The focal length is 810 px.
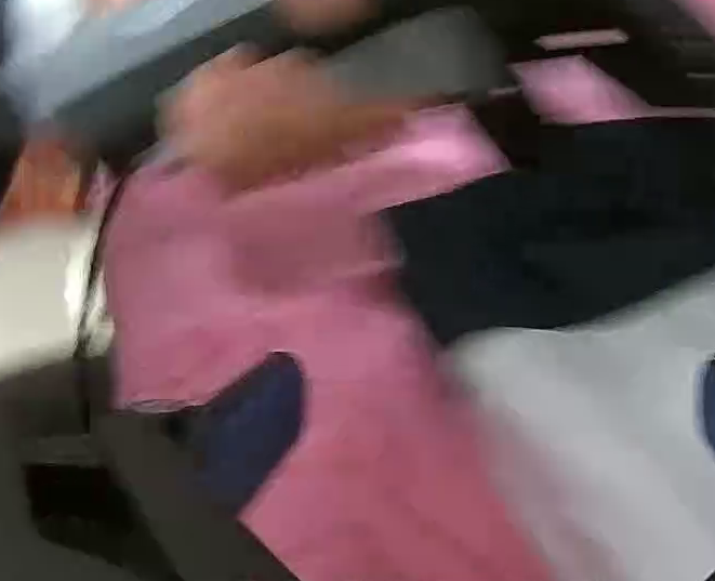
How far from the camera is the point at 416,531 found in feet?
0.636

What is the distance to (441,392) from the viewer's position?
0.224m

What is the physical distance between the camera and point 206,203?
0.921ft

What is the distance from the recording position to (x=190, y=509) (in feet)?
0.251

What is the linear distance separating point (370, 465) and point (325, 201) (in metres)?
0.108

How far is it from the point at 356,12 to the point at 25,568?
0.574ft

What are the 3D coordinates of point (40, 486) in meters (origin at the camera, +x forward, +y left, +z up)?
(0.083, 0.035, -0.022)

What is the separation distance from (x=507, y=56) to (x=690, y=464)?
12.7cm

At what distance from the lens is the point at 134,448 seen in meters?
0.088

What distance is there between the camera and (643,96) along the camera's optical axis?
195 millimetres

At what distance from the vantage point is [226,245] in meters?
0.265

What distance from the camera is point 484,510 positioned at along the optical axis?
0.651ft

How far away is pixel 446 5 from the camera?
212 mm

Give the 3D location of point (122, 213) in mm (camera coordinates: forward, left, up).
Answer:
(275, 83, 25)

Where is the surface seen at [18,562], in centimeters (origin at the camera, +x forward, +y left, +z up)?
(6.5, 3.1, -2.5)
